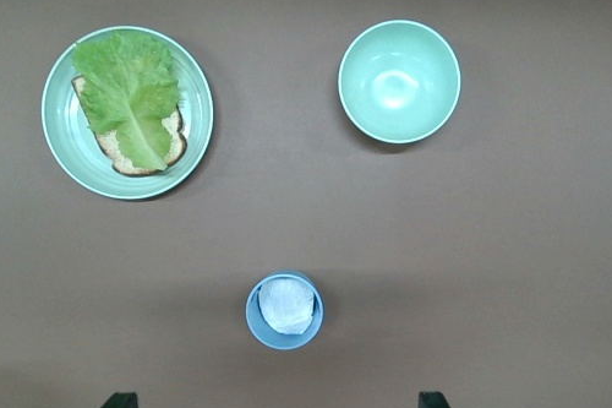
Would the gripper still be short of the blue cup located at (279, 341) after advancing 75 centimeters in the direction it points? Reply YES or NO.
NO
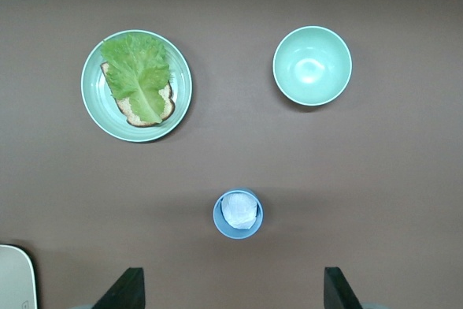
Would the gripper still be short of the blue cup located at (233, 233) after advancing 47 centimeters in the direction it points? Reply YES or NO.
NO
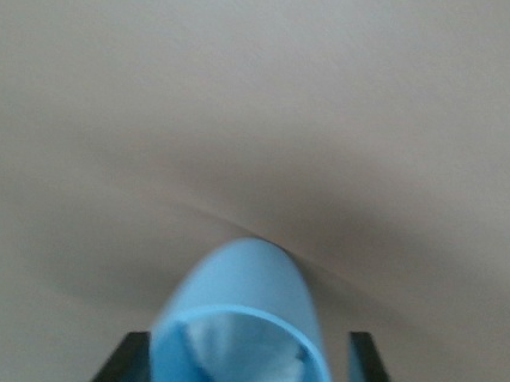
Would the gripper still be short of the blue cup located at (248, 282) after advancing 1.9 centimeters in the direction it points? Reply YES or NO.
YES
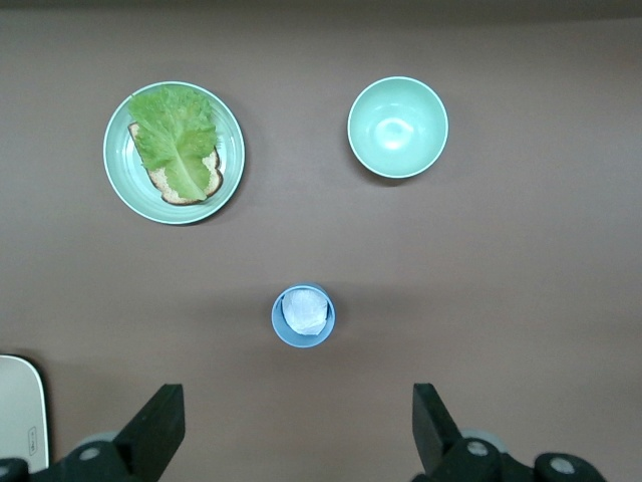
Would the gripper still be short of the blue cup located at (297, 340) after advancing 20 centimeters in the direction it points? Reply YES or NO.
YES
